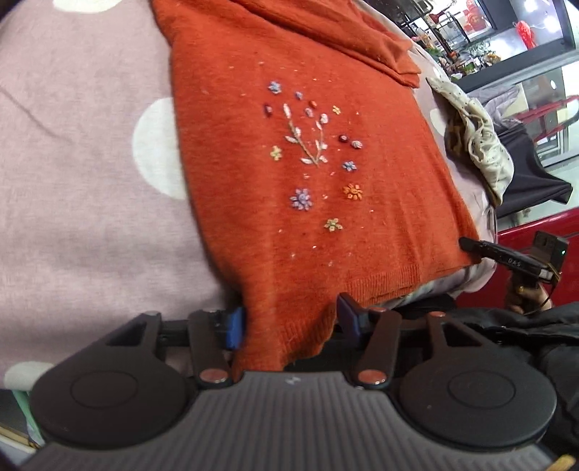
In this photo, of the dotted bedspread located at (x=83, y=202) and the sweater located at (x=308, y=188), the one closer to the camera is the dotted bedspread.
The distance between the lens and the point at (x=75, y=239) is 8.6 cm.
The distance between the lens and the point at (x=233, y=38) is 16.7 cm.
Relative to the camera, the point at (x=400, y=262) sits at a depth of 21.7 cm.
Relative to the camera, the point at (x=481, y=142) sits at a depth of 36.7 cm.
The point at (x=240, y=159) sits 13.6 cm from the camera.
